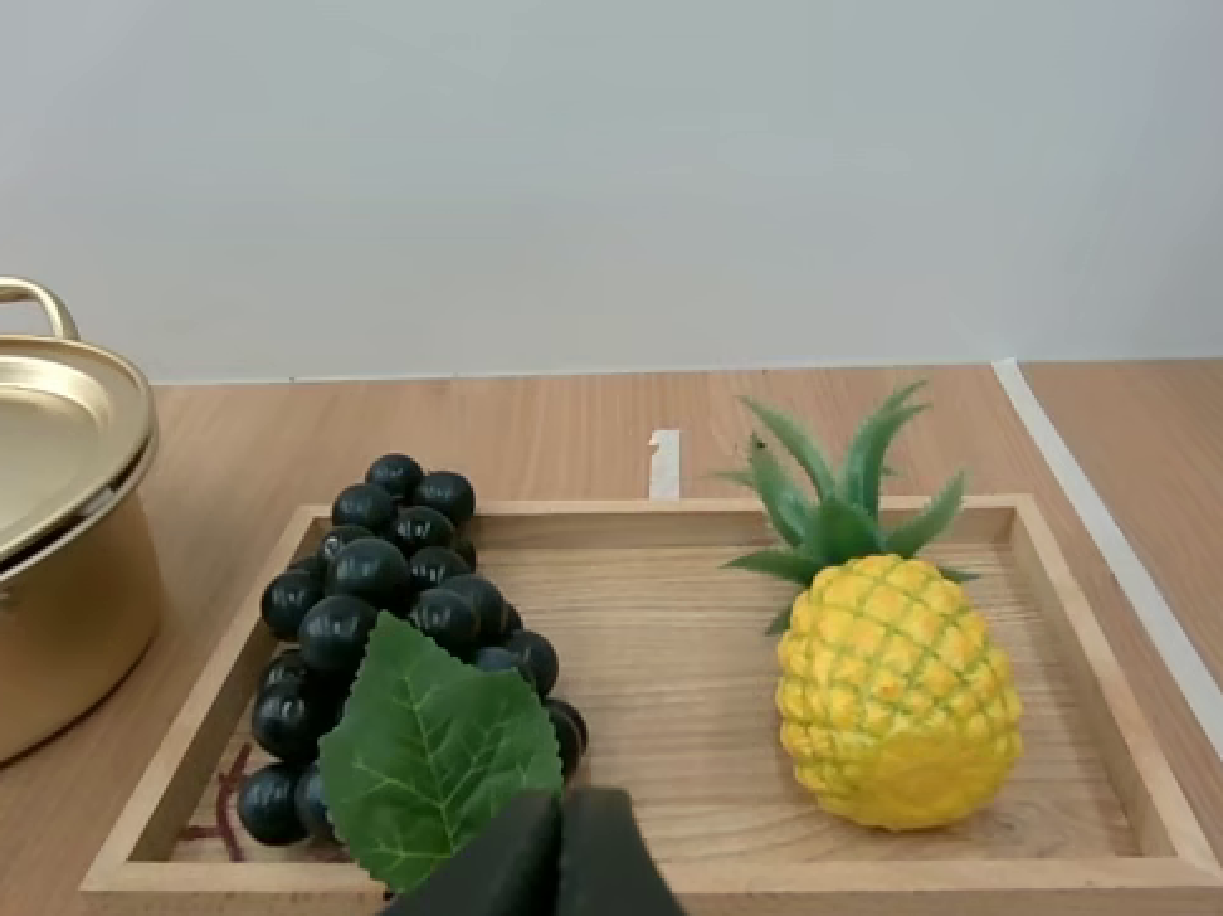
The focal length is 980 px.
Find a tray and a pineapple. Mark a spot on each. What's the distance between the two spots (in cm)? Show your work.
Tray: at (1088, 856), depth ≈ 24.0 cm
Pineapple: at (899, 700), depth ≈ 21.5 cm
Difference in the image plane ≈ 6.8 cm
Depth difference = 24.0 - 21.5 = 2.5 cm
Distance = √(difference in the image plane² + depth difference²) = √(6.8² + 2.5²) = 7.2 cm
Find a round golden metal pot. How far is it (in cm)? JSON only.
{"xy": [13, 645], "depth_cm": 26.5}
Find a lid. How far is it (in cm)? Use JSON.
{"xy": [13, 429], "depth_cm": 30.3}
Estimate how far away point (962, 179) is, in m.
0.426
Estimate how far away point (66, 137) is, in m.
0.415
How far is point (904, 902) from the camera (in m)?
0.221
